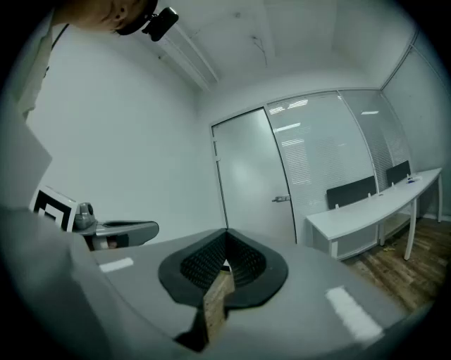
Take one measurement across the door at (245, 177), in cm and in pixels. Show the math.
Real span: about 84.1 cm
Edge pixels: (219, 182), (284, 171)
Apparent span = sqrt((284 - 219)^2 + (182 - 171)^2) = 66 px
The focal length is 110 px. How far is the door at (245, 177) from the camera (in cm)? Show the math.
Distance = focal length * real span / apparent span = 110 * 84.1 / 66 = 140.2 cm
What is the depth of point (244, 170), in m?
1.349
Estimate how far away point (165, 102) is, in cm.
112.3
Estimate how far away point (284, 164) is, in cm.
115.3
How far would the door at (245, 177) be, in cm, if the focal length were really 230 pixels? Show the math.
Distance = focal length * real span / apparent span = 230 * 84.1 / 66 = 293.1 cm
